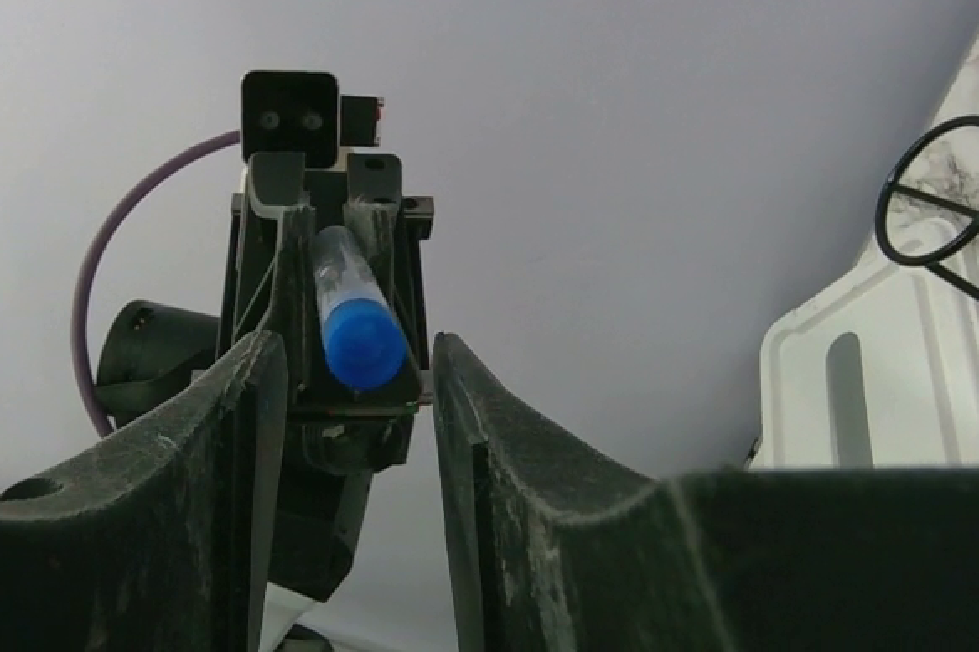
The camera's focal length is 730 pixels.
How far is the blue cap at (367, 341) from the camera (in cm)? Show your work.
Actual size ≈ 1.3 cm
Edge pixels: (328, 361), (398, 326)
Size in the image = sqrt((398 - 328)^2 + (361 - 326)^2) = 78 px
Depth = focal length * actual size / size in the image = 730 * 1.3 / 78 = 12.2 cm
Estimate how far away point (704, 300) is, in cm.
68.0
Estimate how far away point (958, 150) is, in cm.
53.9
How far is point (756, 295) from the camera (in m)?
0.675
